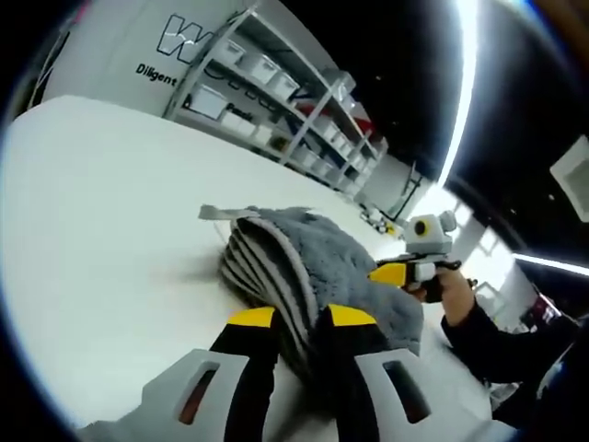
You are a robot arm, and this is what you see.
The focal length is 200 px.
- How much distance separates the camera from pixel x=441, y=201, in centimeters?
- The depth is 447.6 cm.
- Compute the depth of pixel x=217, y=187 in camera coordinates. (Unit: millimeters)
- Looks like 298 mm.
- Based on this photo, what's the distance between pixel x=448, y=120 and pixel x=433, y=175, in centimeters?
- ~286.8 cm
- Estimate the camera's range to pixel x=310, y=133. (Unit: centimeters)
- Pixel x=310, y=133 sits about 311.6 cm away.
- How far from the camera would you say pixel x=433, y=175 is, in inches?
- 183.4 in from the camera.
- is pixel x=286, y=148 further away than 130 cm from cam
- Yep.
